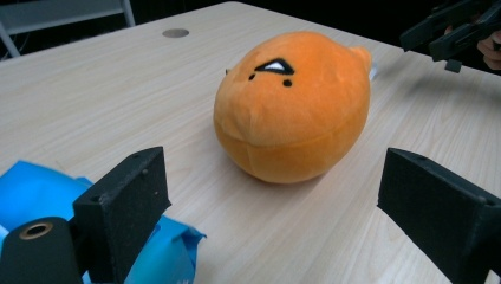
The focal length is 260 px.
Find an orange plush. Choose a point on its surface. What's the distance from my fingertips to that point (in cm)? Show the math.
Where the fingertips would meet: pixel (273, 146), depth: about 11.2 cm
Orange plush: pixel (291, 104), depth: about 16.2 cm
Ahead = object depth - fingertip depth = 16.2 - 11.2 = 5.0 cm
Right of the fingertips: about 1.6 cm
Down from the fingertips: about -2.6 cm
Total distance = sqrt(ahead^2 + right^2 + down^2) = sqrt(5.0^2 + 1.6^2 + (-2.6)^2) = 5.9 cm
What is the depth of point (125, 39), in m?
0.448
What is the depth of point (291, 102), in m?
0.162
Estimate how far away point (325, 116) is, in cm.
16.7
